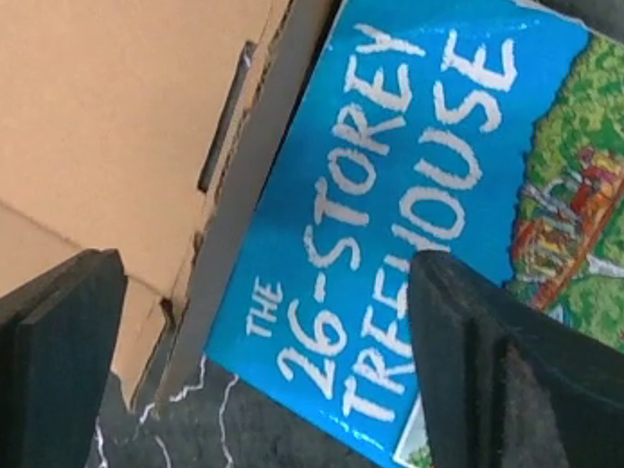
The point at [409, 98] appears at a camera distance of 16.2 centimetres.
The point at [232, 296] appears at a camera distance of 20.1 centimetres.
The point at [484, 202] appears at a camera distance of 16.6 centimetres.
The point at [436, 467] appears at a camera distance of 14.2 centimetres.
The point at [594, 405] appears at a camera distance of 6.5 centimetres.
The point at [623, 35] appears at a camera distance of 16.8 centimetres.
